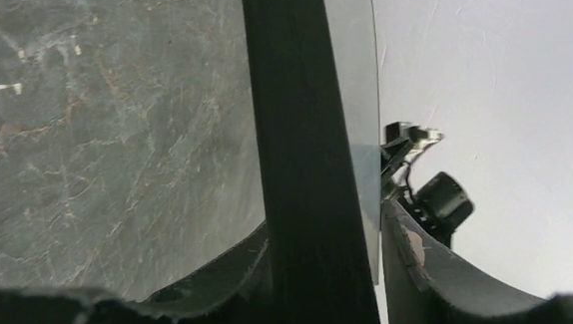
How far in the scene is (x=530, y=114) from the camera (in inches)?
29.26

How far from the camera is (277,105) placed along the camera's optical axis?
0.07 metres

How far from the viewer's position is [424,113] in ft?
2.55

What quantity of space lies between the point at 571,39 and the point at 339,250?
2.769ft

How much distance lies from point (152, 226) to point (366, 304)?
8.10 inches

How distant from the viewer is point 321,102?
0.245ft

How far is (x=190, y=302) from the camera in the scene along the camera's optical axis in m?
0.07

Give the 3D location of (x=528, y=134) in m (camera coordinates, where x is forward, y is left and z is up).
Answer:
(0.750, -0.451, 0.052)

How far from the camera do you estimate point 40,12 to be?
0.470ft

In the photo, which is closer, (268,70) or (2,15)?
(268,70)

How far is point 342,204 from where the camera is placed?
72 millimetres

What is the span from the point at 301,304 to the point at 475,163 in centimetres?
79.2

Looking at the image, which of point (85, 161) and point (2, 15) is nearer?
point (2, 15)

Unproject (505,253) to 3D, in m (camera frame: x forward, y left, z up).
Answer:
(0.798, -0.429, -0.181)

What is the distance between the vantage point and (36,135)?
15.1 centimetres

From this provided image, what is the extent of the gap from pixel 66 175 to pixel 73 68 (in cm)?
3.9

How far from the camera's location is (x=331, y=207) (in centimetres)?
7.2

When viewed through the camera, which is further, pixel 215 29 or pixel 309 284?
pixel 215 29

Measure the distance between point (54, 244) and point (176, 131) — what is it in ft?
0.38

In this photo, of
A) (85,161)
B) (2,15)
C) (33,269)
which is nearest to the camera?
(2,15)

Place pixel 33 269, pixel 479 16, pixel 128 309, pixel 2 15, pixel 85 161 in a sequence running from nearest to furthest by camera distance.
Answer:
pixel 128 309, pixel 2 15, pixel 33 269, pixel 85 161, pixel 479 16

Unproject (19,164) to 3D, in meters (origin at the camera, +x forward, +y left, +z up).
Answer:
(0.145, 0.082, -0.001)

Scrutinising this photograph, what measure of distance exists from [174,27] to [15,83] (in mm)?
119
